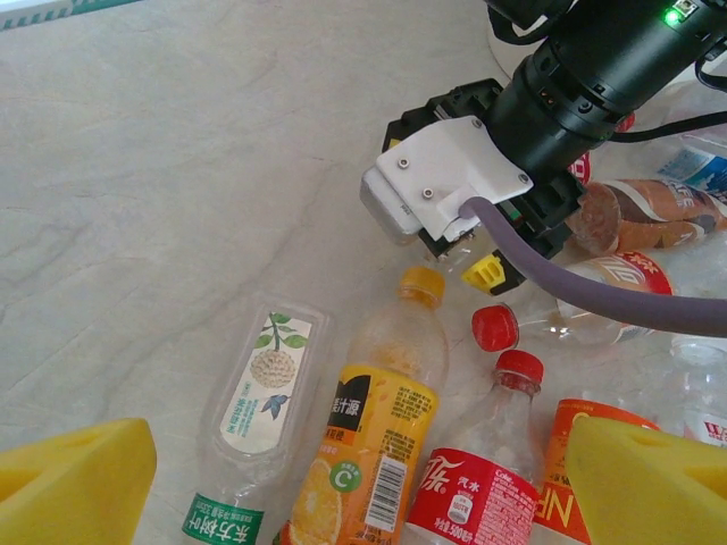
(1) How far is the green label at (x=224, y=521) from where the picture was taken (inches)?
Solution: Around 8.7 inches
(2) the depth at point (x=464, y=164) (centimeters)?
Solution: Around 22.1 centimeters
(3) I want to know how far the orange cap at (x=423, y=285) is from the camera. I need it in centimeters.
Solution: Around 29.6 centimeters
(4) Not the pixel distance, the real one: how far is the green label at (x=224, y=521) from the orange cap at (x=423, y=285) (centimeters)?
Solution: Around 17.7 centimeters
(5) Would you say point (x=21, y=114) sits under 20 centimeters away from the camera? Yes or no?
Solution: No
